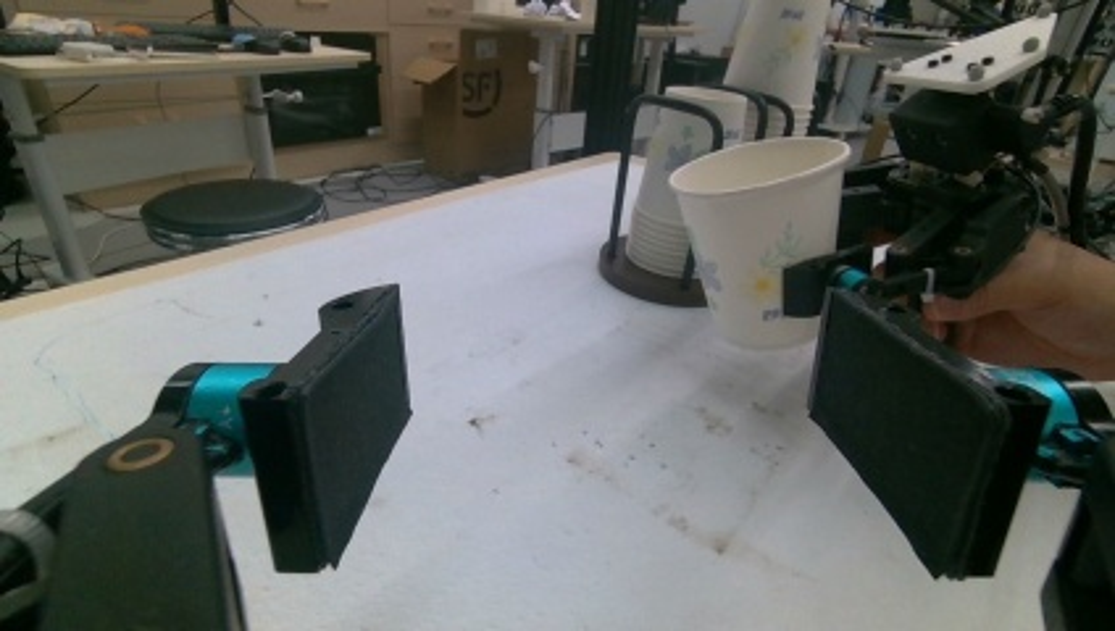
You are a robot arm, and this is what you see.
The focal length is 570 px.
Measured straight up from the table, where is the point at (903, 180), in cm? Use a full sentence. Relative to the table, the height of the point at (903, 180) is 11 centimetres.
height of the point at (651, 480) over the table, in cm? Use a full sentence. The point at (651, 480) is 0 centimetres above the table.
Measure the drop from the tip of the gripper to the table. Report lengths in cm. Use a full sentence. The fingertips are 12 centimetres off the table.
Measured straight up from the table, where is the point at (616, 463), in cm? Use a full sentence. The point at (616, 463) is 0 centimetres above the table.
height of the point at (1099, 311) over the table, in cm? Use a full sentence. Relative to the table, the height of the point at (1099, 311) is 7 centimetres.
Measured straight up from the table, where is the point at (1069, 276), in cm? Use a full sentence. Relative to the table, the height of the point at (1069, 276) is 9 centimetres.
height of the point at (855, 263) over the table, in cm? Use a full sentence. Measured up from the table, the point at (855, 263) is at 9 centimetres.
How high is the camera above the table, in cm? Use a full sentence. The lens's height over the table is 18 centimetres.
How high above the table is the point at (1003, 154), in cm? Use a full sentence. The point at (1003, 154) is 13 centimetres above the table.
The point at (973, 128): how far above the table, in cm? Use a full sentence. Measured up from the table, the point at (973, 128) is at 14 centimetres.
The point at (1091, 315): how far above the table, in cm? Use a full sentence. Measured up from the table, the point at (1091, 315) is at 7 centimetres.
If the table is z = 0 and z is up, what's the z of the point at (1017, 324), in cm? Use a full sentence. Relative to the table, the height of the point at (1017, 324) is 6 centimetres.
